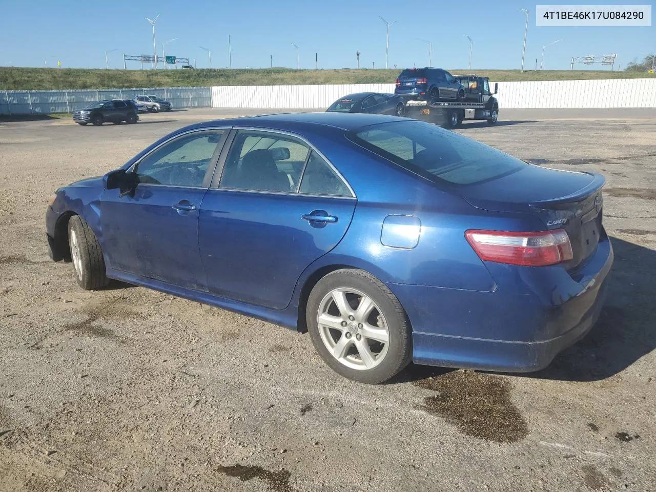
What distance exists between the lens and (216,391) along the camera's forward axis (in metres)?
3.38

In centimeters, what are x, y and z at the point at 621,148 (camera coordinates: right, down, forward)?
(773, -257, 1489)

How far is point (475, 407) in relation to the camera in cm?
313

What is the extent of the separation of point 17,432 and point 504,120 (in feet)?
102

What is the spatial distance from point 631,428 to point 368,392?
1379 mm

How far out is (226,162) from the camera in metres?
3.98

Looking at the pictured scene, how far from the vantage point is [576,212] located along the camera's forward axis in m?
3.08

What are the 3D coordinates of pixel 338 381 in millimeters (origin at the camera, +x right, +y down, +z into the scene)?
(64, 826, 3465)

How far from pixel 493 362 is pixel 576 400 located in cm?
59

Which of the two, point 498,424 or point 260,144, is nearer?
point 498,424

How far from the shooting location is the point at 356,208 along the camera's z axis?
3.25 m

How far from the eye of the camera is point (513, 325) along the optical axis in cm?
288

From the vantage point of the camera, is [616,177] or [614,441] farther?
[616,177]

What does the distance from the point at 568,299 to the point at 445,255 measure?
0.66 m

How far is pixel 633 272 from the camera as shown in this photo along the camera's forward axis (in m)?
5.14

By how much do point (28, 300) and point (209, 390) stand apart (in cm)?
246

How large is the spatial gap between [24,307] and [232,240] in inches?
87.6

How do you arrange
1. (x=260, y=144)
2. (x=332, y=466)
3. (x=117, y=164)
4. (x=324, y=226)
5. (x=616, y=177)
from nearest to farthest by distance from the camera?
(x=332, y=466) < (x=324, y=226) < (x=260, y=144) < (x=616, y=177) < (x=117, y=164)

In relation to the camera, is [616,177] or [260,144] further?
[616,177]

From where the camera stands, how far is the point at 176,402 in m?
3.26

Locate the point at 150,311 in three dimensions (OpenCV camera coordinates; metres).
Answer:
(-1.46, 0.54, 4.65)

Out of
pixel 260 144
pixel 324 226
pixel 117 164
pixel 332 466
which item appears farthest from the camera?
pixel 117 164

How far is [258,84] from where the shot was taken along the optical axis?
7981 cm
